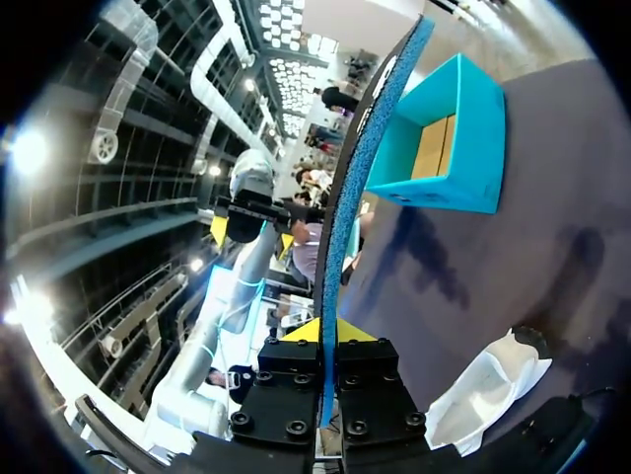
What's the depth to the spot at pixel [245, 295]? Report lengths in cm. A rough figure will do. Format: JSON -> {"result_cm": 61}
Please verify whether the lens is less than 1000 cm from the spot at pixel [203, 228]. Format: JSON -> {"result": true}
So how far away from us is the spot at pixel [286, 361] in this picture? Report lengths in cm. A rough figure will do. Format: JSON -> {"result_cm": 7}
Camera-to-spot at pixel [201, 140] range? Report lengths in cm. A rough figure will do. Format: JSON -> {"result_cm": 496}
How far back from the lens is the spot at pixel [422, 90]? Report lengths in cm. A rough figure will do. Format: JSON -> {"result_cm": 39}
